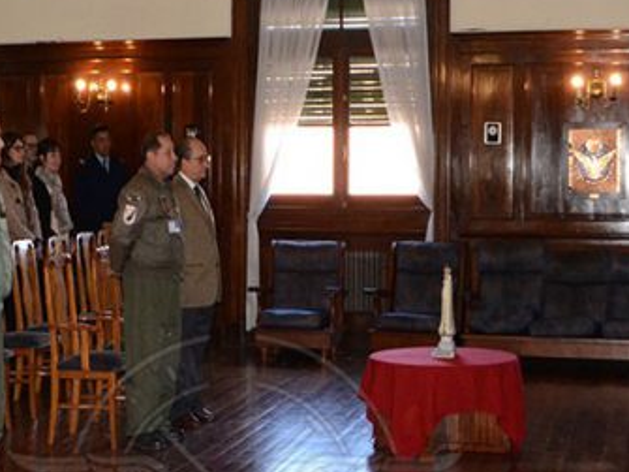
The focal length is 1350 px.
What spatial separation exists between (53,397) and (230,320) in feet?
15.3

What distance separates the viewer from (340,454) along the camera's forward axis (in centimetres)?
714

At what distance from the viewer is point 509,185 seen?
11319mm

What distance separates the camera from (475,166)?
11.4 m

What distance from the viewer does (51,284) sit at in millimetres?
7407

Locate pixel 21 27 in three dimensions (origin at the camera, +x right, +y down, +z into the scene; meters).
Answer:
(-2.66, -1.89, 12.14)

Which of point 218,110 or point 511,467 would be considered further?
point 218,110

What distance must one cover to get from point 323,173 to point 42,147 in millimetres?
2434

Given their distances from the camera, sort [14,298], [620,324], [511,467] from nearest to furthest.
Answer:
[511,467] < [14,298] < [620,324]

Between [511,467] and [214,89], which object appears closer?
[511,467]

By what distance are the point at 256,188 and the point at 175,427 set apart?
4320 millimetres

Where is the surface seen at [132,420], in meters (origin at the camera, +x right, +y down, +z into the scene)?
(-0.97, 0.98, 7.18)

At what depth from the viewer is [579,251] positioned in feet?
35.9

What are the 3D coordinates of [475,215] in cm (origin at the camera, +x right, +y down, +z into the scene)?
(134, -17, 1136)

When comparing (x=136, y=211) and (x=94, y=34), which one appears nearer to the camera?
(x=136, y=211)

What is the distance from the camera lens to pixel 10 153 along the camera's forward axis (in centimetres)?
1036

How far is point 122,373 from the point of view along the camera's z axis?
714 cm

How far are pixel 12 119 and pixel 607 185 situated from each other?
5.30m

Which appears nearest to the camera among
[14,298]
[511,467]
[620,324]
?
[511,467]

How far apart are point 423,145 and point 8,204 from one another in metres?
3.57

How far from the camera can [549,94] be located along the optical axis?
11.2 meters

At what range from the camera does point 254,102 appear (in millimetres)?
11716

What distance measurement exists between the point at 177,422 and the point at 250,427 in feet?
1.40
